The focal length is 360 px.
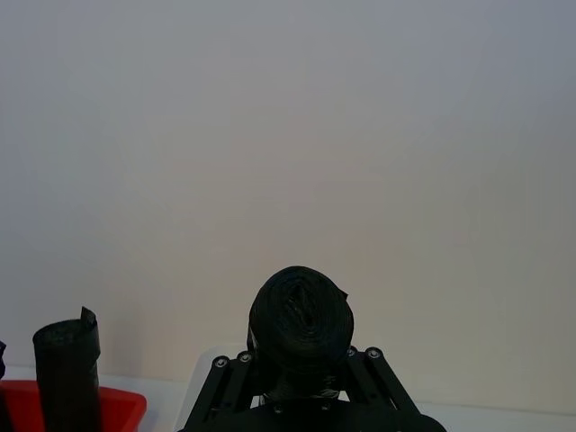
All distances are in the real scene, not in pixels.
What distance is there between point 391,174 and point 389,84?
0.09 m

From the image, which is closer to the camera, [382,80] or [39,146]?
[382,80]

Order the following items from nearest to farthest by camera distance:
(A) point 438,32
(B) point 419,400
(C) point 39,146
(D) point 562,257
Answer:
(A) point 438,32
(C) point 39,146
(D) point 562,257
(B) point 419,400

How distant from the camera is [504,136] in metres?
0.37

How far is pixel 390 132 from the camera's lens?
0.37 metres

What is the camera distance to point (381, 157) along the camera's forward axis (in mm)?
381

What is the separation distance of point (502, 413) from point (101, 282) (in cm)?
56.0

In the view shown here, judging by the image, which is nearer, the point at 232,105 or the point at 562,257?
the point at 232,105

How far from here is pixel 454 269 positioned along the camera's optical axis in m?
0.42

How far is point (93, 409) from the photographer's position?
326 millimetres

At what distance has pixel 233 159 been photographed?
1.262 feet

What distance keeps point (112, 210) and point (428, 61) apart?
1.229 ft

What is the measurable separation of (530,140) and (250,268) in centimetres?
33.7

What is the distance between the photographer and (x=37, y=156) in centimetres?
38.5

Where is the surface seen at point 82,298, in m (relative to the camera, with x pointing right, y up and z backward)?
(-0.254, -0.102, -0.440)

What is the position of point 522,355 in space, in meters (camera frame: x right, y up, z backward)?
(0.311, -0.182, -0.462)

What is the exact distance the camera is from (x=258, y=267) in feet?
1.39

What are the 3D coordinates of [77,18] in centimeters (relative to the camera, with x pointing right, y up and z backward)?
(-20.3, 19.4, -34.3)

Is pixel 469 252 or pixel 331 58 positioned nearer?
pixel 331 58

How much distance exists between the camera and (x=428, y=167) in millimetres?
383

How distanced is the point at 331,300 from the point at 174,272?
33.7 centimetres

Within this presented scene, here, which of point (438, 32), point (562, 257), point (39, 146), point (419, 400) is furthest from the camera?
point (419, 400)

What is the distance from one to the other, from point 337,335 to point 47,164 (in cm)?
40.1
